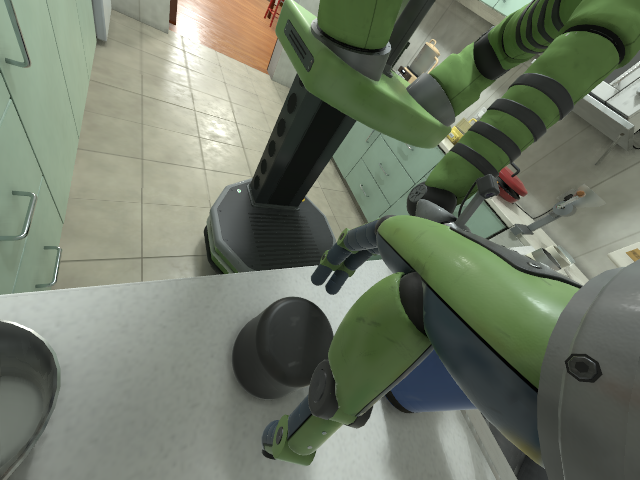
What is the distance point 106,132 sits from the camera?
3.942 ft

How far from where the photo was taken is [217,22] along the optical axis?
2807mm

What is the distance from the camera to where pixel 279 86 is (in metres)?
2.685

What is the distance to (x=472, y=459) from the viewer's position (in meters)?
0.275

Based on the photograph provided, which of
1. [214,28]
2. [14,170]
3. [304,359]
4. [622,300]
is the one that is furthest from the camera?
[214,28]

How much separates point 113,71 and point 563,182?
2.888 metres

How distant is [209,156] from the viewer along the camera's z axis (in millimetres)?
1484

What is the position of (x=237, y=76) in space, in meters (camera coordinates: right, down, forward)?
(-0.820, -1.624, 2.291)

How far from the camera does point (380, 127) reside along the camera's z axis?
557 millimetres

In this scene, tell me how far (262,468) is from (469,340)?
21.1 cm

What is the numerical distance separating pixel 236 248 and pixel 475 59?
3.142 feet

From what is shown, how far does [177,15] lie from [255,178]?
266.7cm

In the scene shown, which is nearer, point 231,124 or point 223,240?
point 223,240

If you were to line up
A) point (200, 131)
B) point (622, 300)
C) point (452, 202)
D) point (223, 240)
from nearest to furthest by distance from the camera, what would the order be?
point (622, 300), point (452, 202), point (223, 240), point (200, 131)

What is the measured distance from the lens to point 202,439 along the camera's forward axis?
6.65 inches

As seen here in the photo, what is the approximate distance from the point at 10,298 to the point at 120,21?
2756 millimetres

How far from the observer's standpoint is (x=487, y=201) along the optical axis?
3.952 feet

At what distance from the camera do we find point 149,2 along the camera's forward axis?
187.4 centimetres

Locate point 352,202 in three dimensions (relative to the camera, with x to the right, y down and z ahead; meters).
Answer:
(0.292, -0.337, 2.072)

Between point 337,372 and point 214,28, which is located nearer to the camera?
point 337,372

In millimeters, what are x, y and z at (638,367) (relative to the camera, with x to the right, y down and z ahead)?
(39, 16, 29)

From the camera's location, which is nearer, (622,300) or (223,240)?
(622,300)

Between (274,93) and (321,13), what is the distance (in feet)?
8.010
